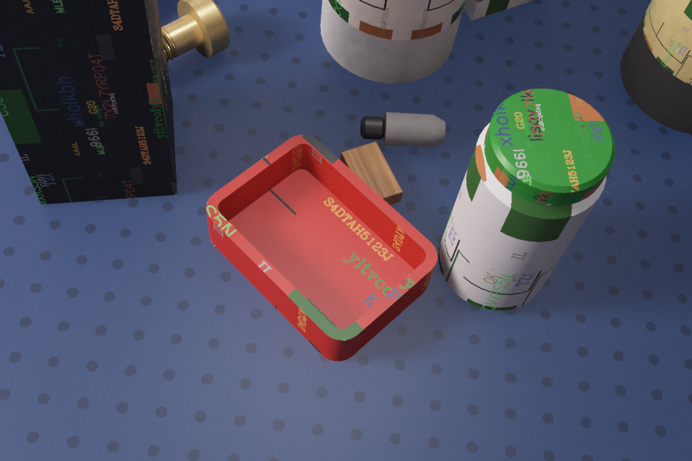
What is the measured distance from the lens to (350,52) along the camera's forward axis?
1.750 feet

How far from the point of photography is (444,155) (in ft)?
1.712

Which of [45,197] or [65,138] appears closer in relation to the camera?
[65,138]

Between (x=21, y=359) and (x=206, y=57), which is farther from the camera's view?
(x=206, y=57)

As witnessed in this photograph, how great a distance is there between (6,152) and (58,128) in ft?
0.298

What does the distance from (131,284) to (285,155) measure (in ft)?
0.357

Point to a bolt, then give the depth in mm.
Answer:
[196, 29], 521 mm

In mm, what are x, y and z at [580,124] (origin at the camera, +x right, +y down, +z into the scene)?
(104, -47, 384)

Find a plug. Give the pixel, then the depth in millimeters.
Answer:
(404, 129), 507 millimeters

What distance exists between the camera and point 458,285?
46.3 centimetres

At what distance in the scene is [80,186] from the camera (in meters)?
0.473

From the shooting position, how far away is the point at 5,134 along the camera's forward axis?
505 millimetres

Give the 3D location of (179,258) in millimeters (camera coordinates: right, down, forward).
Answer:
(-91, 16, 474)

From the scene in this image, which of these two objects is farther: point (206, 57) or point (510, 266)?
point (206, 57)

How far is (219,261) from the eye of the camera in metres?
0.475

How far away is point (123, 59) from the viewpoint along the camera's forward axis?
0.389 m

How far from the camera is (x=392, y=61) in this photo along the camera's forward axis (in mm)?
528

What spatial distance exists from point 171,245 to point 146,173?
0.137ft

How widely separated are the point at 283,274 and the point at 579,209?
0.545ft
